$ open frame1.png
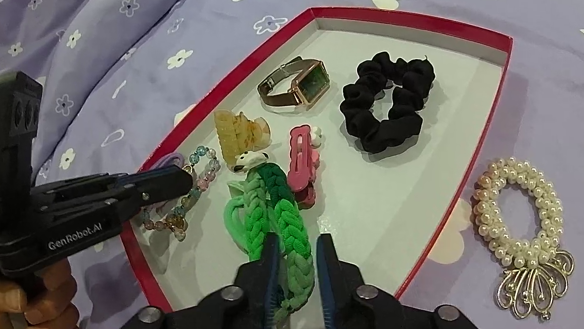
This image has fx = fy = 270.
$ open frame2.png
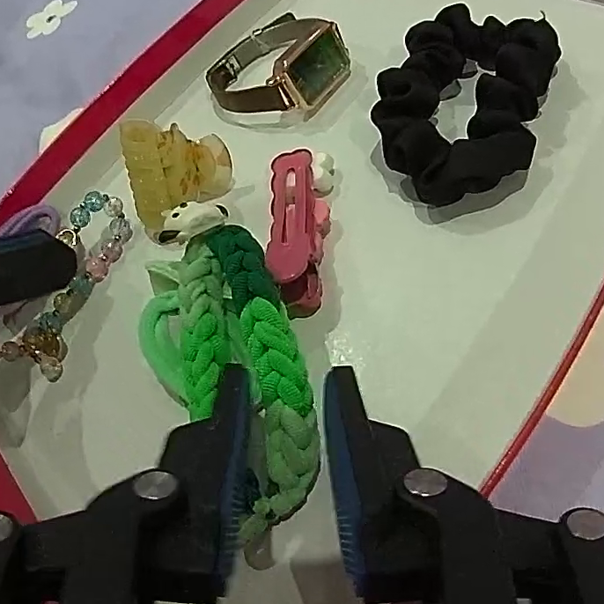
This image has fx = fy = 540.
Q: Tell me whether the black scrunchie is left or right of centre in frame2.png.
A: right
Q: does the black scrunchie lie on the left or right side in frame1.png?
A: right
